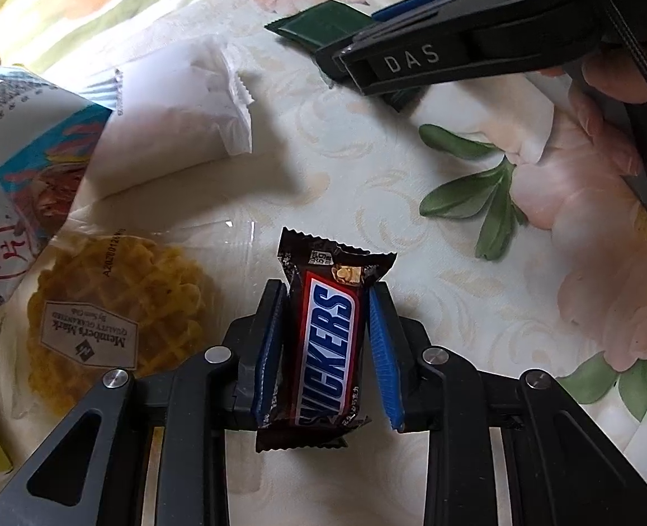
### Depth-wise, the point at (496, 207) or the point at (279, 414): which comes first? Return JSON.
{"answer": "point at (279, 414)"}

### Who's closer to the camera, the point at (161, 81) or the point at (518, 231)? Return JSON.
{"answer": "point at (161, 81)"}

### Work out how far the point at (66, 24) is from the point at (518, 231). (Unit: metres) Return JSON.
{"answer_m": 0.774}

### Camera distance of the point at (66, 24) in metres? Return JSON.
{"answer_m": 0.400}

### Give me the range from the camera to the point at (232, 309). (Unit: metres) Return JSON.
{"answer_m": 0.130}

